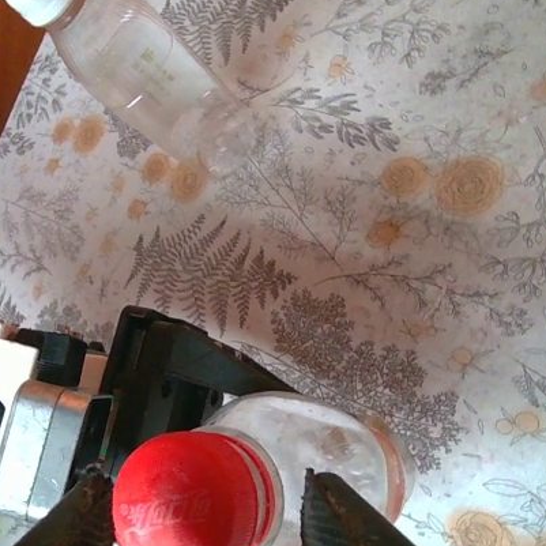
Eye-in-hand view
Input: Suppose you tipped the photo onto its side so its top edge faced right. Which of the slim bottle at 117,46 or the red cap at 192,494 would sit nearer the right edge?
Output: the slim bottle
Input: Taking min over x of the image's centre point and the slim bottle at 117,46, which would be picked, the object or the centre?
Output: the object
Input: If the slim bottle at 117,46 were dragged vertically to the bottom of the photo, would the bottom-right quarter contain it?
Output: no
